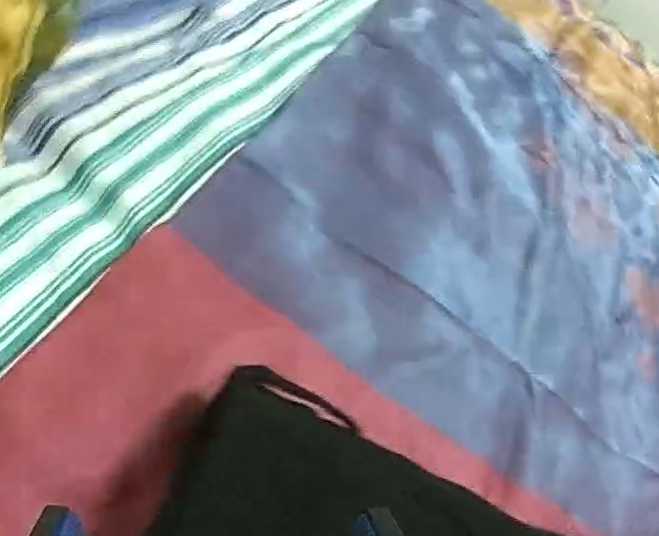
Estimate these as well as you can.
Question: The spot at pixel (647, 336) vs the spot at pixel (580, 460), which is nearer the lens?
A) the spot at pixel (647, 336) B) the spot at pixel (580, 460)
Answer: B

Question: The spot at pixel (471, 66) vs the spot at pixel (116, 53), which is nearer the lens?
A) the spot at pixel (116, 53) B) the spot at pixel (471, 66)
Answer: A

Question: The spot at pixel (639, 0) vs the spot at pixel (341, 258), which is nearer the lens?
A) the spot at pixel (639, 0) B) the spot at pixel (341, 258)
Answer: B

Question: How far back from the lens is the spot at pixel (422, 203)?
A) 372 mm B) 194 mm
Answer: A

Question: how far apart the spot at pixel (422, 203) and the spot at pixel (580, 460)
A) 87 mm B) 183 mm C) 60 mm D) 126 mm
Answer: B

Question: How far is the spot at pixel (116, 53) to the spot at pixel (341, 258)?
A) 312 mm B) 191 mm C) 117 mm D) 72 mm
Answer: B

